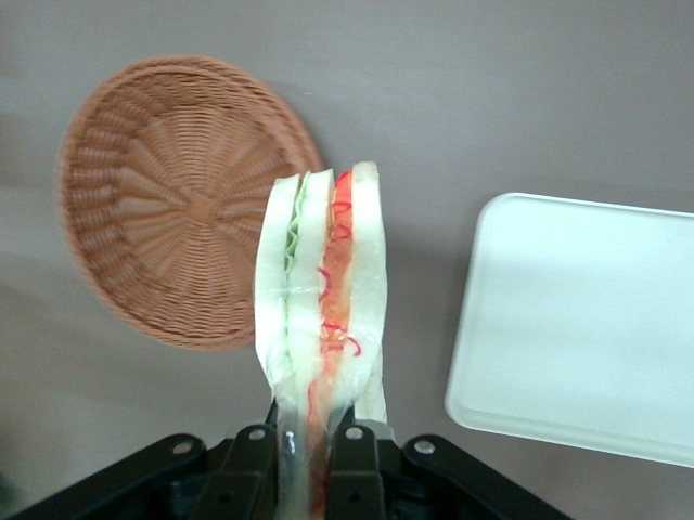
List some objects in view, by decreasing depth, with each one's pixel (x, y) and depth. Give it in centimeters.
- brown wicker basket: [170, 167]; 45.3 cm
- white plastic tray: [576, 328]; 44.0 cm

